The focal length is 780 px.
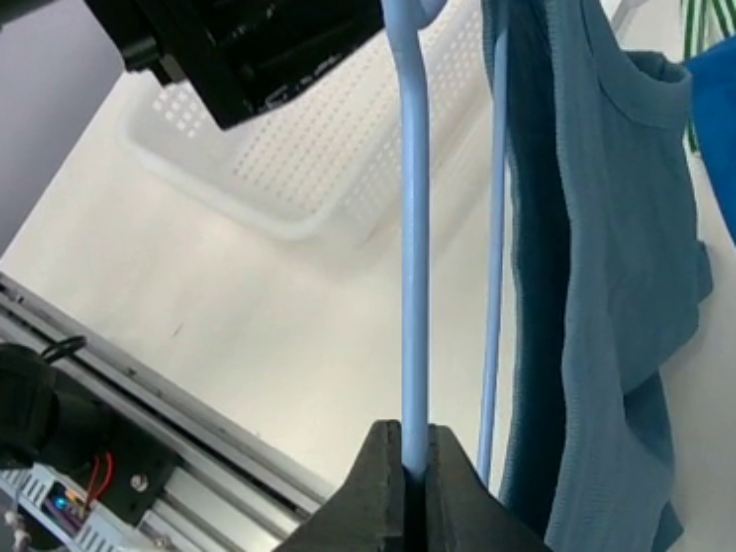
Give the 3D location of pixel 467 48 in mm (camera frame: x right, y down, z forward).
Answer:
(79, -178, 618)

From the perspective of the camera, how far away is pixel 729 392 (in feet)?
1.58

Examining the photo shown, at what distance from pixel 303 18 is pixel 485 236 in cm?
41.6

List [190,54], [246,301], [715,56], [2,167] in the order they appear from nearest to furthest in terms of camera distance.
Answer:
[190,54]
[715,56]
[246,301]
[2,167]

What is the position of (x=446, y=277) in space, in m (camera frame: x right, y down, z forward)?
(0.062, 0.002, 0.610)

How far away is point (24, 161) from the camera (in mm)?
908

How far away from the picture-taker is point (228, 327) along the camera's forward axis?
0.69m

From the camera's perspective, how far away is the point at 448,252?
620 mm

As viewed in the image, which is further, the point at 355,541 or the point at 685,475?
the point at 685,475

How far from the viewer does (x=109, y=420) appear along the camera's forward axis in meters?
0.68

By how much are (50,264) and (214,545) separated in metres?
0.38

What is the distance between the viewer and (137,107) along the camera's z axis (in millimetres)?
697

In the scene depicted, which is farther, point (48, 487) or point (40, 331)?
point (40, 331)

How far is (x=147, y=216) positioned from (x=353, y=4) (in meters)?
0.62

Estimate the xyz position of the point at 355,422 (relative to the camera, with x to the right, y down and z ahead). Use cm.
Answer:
(-0.9, 11.3, 59.4)

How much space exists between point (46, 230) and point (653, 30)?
634 millimetres

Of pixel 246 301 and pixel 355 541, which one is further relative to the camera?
pixel 246 301

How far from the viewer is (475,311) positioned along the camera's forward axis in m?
0.59

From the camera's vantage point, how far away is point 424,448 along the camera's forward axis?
12.0cm

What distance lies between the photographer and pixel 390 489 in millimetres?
103

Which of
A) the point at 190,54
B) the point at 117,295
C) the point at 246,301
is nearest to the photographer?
the point at 190,54

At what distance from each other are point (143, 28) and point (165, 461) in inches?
20.08

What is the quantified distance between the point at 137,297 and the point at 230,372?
146mm
